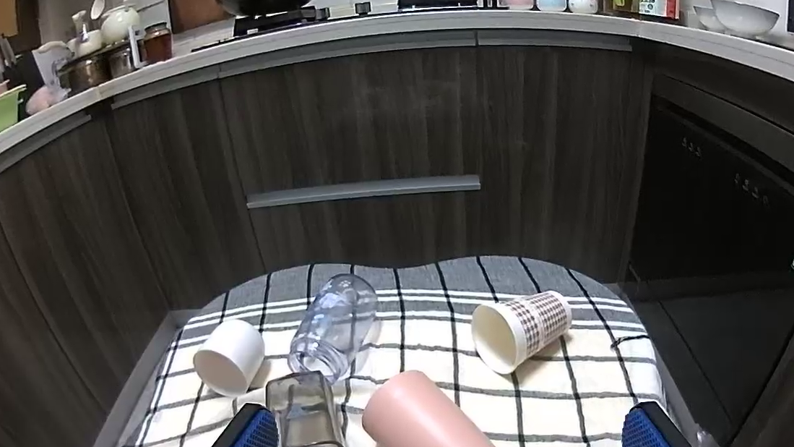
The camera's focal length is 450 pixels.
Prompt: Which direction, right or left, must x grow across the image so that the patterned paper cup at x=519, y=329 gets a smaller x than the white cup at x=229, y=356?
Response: left

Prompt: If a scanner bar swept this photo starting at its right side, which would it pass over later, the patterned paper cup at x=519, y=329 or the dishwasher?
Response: the patterned paper cup

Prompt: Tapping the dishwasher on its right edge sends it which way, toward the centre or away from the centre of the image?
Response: toward the centre

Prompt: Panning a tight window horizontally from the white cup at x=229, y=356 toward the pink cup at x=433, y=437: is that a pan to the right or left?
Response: right

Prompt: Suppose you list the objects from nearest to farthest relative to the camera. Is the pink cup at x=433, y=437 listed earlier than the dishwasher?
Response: yes

